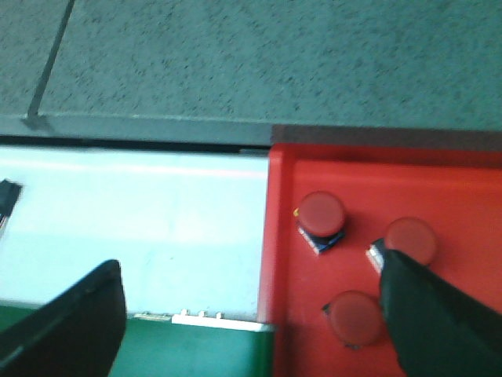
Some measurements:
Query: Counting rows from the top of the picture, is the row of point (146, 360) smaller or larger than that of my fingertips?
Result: Larger.
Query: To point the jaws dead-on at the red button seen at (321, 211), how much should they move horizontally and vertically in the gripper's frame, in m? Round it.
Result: 0.05 meters right; 0.06 meters down.
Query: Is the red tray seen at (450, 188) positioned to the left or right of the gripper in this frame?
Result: Right.
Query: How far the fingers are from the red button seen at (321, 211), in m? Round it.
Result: 0.20 meters.
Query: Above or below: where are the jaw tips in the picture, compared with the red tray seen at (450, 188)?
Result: Below.
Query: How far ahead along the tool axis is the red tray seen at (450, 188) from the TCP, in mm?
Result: 251 millimeters.
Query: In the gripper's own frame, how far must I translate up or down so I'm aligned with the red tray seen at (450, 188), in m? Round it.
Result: 0.07 meters down.
